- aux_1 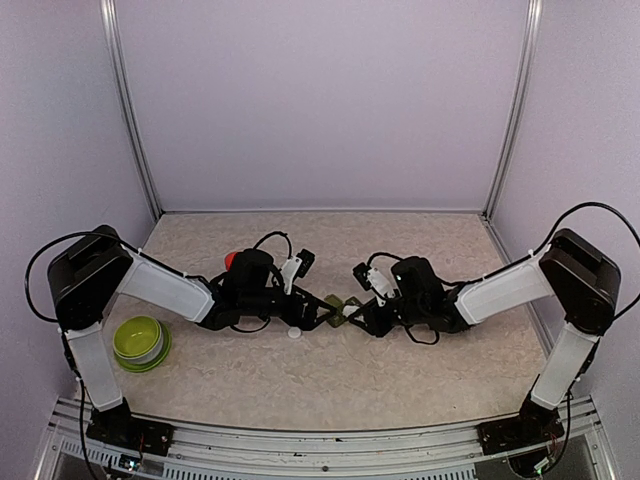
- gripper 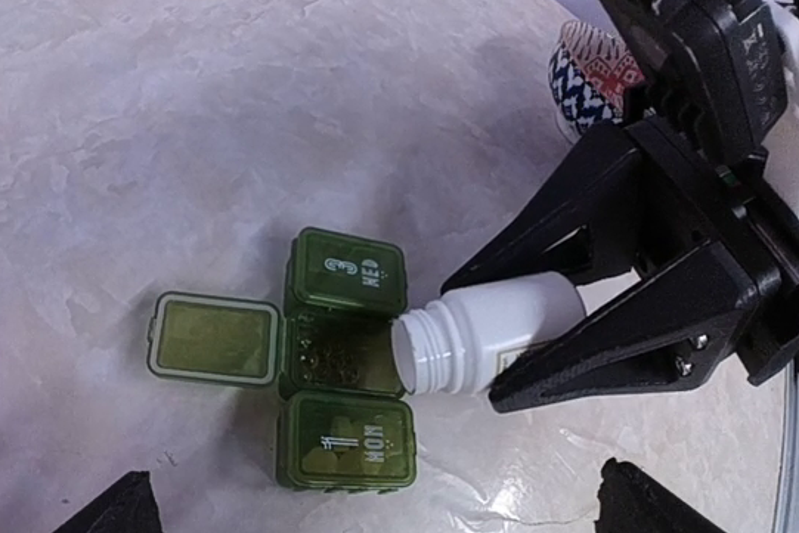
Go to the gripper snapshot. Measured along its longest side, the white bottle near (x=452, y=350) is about sixty millimetres.
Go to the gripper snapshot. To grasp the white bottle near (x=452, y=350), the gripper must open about twenty-six millimetres.
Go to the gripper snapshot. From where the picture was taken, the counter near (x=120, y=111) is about two hundred eight millimetres away.
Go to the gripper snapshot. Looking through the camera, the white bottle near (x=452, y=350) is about one hundred forty-four millimetres away.
